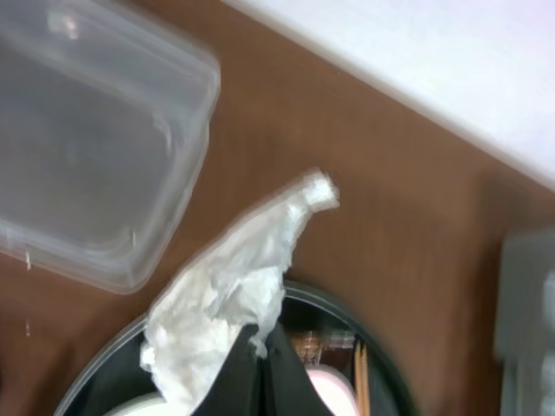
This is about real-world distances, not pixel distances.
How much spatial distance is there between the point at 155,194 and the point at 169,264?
0.223ft

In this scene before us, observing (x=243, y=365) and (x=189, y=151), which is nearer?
(x=243, y=365)

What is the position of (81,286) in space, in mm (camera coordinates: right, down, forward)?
(-171, 68, 320)

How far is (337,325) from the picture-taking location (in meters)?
0.392

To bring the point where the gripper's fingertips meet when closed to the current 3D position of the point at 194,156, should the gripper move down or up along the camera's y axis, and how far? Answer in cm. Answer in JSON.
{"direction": "up", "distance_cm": 8.8}

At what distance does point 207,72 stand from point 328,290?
277 millimetres

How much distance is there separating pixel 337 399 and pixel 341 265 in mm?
158

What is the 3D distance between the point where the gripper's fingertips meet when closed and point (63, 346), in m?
0.284

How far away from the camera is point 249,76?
0.442 m

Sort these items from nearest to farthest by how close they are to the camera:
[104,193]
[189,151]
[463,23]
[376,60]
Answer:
[104,193], [189,151], [463,23], [376,60]

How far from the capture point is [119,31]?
389 millimetres

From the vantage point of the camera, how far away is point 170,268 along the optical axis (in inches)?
13.86

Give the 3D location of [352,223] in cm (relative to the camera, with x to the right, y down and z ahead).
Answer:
(8.6, 1.8, 44.0)

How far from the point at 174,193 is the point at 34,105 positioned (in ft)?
0.498

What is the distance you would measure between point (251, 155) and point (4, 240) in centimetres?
24.4

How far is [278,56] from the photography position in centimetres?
46.6

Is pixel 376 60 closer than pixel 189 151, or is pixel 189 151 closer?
pixel 189 151

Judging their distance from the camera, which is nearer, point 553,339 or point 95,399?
point 95,399

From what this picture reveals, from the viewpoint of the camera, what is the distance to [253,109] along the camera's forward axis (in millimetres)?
432

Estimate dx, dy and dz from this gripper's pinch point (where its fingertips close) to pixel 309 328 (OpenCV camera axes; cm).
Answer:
(3.6, 8.9, 28.7)

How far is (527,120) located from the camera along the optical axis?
52.2 centimetres

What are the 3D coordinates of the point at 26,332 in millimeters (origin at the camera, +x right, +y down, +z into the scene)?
(-205, 101, 297)

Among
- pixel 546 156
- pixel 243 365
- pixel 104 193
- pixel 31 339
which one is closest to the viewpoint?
pixel 243 365

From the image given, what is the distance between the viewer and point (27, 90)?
344 mm

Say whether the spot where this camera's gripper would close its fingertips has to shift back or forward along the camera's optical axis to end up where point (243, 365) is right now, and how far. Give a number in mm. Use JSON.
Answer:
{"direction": "back", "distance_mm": 25}

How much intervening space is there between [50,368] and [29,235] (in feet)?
0.365

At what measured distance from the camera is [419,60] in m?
0.479
